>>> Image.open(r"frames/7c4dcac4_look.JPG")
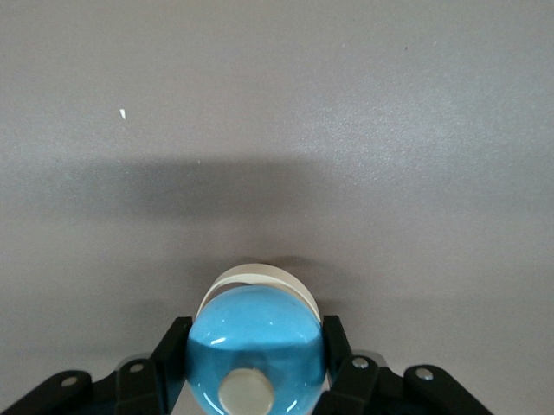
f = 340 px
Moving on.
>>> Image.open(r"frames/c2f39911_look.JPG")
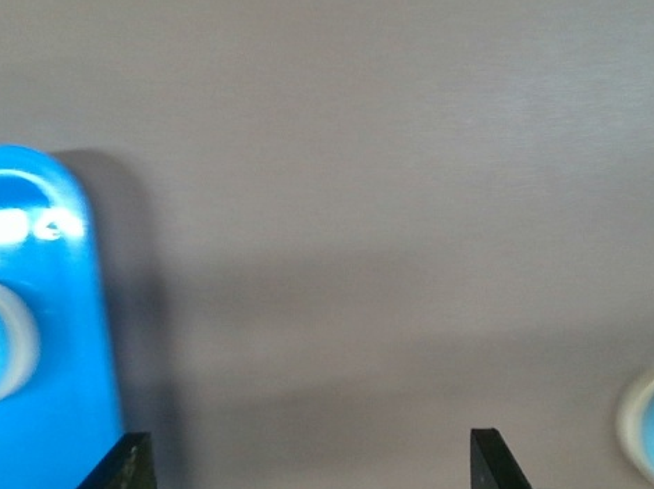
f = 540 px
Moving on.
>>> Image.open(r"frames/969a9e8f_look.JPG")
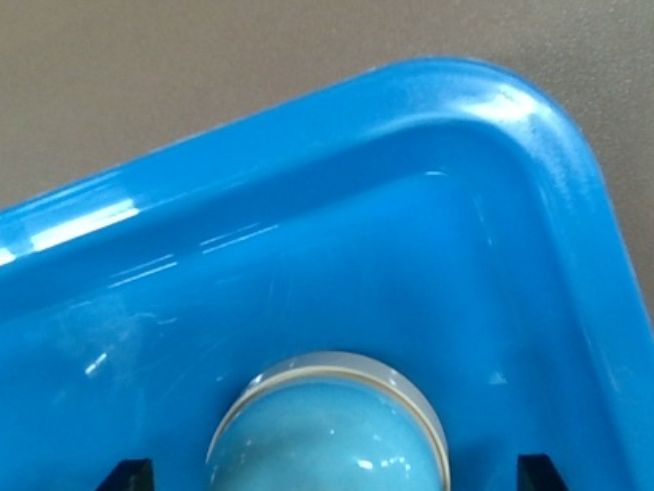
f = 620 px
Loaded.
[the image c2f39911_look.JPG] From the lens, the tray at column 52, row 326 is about 277 millimetres away.
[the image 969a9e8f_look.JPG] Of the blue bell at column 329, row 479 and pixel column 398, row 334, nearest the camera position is the blue bell at column 329, row 479.
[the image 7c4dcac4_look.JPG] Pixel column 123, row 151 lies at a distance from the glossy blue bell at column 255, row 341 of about 119 millimetres.
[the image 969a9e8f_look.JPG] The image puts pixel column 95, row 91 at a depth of 173 millimetres.
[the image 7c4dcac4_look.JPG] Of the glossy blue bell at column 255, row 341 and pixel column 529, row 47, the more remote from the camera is pixel column 529, row 47.
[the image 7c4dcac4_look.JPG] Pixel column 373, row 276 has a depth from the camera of 170 millimetres.
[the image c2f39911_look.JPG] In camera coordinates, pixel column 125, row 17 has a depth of 262 millimetres.
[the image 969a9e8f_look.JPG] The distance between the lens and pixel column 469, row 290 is 161 millimetres.
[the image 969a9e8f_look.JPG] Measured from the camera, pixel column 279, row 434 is 139 millimetres away.
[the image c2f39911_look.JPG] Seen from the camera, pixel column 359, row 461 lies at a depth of 265 millimetres.
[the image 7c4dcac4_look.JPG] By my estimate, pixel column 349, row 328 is 174 millimetres from the camera.
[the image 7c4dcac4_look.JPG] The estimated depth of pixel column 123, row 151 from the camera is 172 millimetres.
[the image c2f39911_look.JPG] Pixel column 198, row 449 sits 275 millimetres from the camera.
